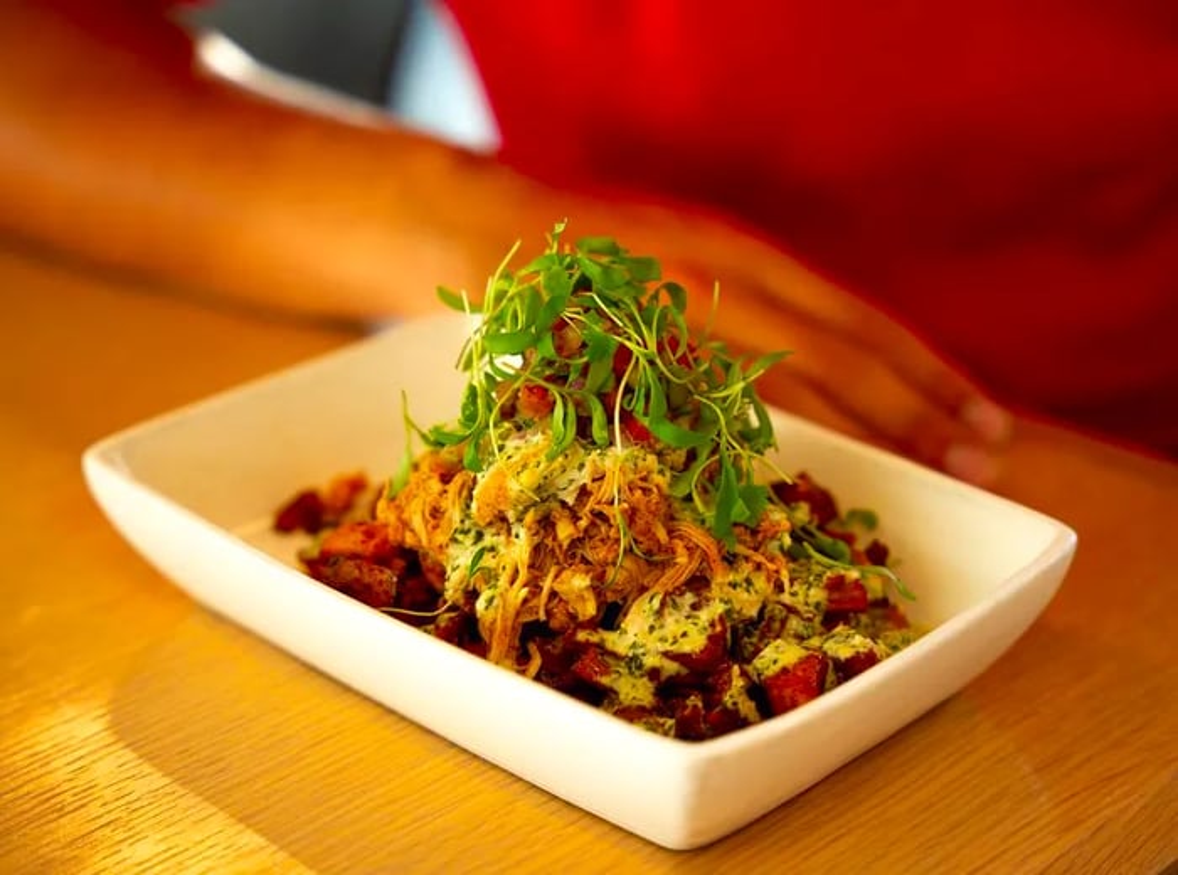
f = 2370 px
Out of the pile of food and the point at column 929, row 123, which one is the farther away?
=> the point at column 929, row 123
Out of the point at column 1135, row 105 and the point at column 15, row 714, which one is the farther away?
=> the point at column 1135, row 105
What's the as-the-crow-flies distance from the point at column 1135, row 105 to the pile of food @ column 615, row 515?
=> ~28.1 cm
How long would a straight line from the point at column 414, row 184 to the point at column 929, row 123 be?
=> ~17.6 cm
